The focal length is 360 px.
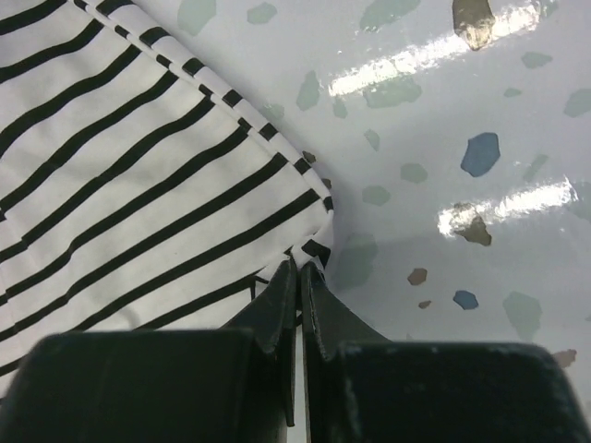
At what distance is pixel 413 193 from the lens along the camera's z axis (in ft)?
0.455

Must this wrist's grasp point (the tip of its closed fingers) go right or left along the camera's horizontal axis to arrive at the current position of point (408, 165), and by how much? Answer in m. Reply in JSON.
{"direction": "right", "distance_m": 0.041}

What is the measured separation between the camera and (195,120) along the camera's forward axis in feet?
0.490

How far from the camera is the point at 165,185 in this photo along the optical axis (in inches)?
6.28

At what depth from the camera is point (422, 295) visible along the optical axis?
14.8 centimetres

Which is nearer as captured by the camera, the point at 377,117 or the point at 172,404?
the point at 172,404

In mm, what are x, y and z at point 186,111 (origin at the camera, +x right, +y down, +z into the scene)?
(-48, -48, 149)

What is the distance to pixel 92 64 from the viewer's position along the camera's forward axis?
0.507ft

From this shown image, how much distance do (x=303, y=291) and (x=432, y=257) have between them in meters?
0.061

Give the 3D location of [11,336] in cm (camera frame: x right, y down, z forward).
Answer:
(-16.8, 6.3, 20.7)

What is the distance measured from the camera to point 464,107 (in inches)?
4.97

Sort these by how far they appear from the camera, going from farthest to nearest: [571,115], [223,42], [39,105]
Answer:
[39,105] > [223,42] > [571,115]

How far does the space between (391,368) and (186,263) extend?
149 mm

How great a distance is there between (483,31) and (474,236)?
7.1cm

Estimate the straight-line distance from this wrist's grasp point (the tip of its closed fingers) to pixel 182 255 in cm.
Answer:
5.7

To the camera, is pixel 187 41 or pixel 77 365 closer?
pixel 77 365

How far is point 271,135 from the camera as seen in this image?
14.1 centimetres

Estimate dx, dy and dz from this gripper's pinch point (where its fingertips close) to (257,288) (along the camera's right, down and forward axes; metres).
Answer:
(-0.019, 0.009, 0.013)

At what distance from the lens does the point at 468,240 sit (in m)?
0.138

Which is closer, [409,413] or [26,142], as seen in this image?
[409,413]

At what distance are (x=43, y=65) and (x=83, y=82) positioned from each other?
0.021 m

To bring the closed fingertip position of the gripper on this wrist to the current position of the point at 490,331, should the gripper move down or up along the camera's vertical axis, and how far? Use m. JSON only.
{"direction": "down", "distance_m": 0.024}

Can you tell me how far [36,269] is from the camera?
7.54 inches

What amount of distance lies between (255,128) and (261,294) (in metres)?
0.068

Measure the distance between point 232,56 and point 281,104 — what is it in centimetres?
2.7

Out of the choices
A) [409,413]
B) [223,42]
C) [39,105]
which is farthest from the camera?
[39,105]

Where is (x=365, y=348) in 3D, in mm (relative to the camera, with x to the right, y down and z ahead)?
(6, 11, 33)
